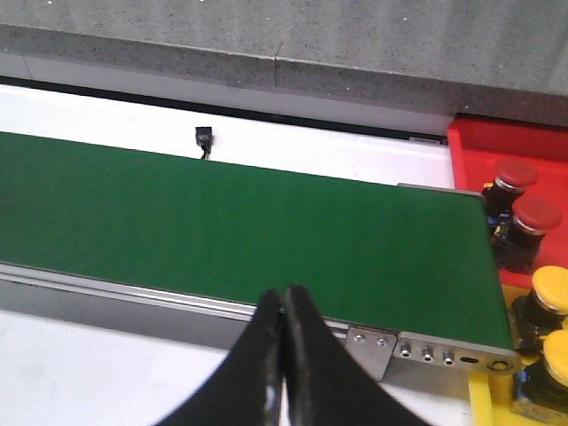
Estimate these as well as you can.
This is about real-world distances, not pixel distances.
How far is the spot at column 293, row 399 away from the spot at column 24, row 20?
647 mm
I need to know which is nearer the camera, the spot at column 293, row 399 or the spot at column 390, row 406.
the spot at column 390, row 406
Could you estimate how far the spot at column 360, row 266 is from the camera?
334 mm
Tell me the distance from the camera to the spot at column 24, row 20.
568 mm
